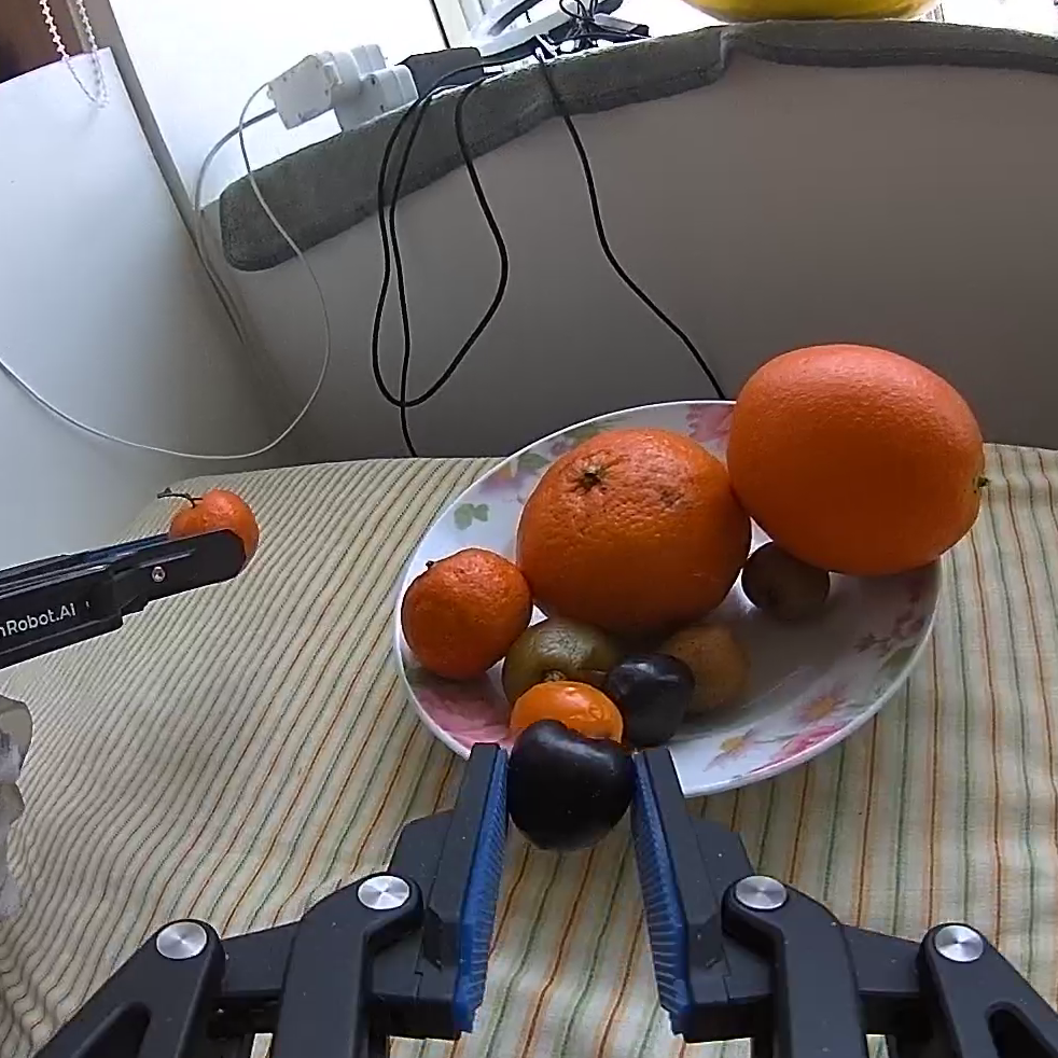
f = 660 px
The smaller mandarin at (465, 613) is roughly 41 mm across.
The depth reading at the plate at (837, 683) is 167 mm.
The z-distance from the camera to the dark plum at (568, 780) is 115 mm.
